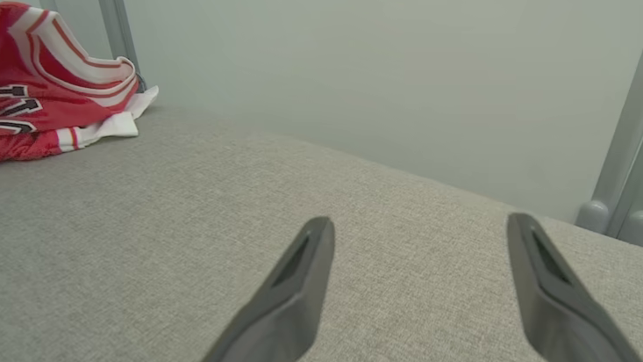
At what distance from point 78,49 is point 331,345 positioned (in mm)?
332

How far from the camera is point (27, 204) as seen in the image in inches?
12.69

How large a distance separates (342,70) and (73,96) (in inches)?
15.33

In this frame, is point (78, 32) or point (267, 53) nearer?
point (267, 53)

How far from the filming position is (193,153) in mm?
390

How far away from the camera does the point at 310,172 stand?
0.364 m

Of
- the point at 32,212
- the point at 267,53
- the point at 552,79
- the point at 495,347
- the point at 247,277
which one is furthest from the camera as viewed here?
the point at 267,53

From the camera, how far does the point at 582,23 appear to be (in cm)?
46.3

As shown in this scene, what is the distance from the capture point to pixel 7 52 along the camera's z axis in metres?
0.354

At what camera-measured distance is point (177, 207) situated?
0.310m

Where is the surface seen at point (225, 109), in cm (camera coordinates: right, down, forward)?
(-18.1, -13.8, 88.3)

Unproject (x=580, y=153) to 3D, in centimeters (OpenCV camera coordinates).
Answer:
(33.9, -3.8, 51.9)

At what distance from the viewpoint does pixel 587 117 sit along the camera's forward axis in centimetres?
49.7

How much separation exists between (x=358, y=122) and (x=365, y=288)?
0.505 m

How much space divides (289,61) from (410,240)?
1.768 ft

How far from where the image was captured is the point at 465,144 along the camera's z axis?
61.2 centimetres

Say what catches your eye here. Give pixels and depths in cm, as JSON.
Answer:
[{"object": "plain pale wall", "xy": [413, 10], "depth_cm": 58.4}]

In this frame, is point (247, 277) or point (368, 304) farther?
point (247, 277)
